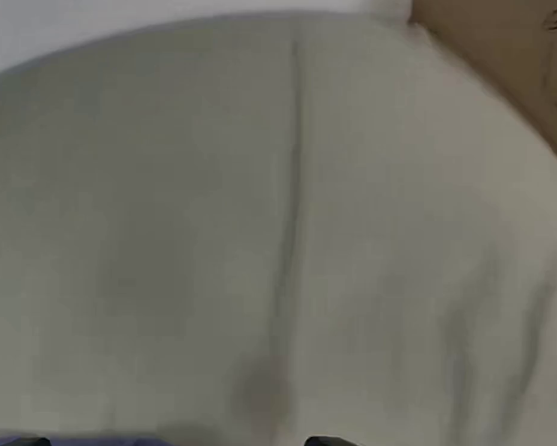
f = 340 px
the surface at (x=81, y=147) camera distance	28.0 cm
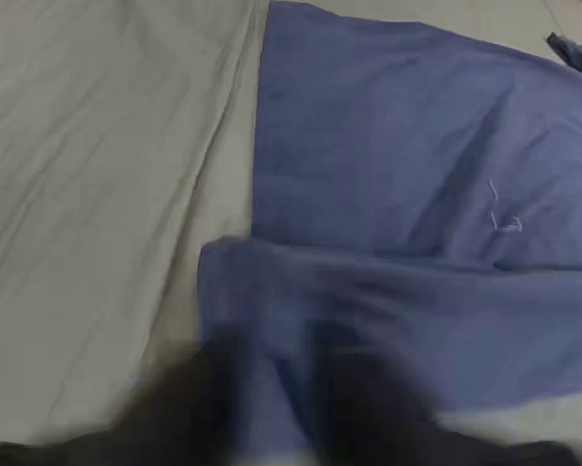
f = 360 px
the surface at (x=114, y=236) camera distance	20.1 cm
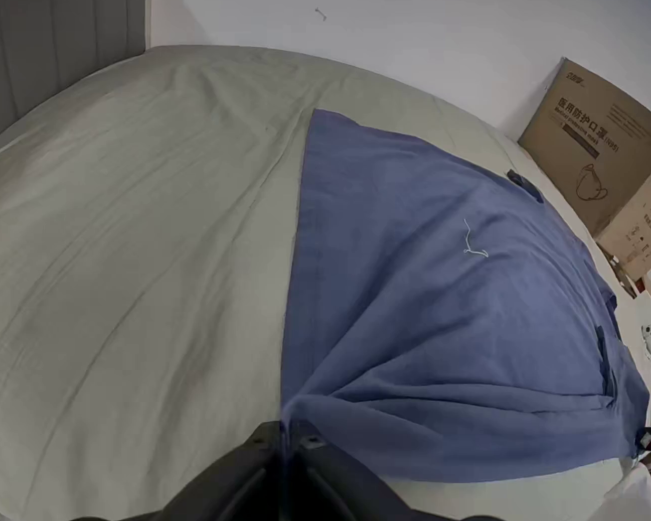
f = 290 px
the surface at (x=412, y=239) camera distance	25.6 cm
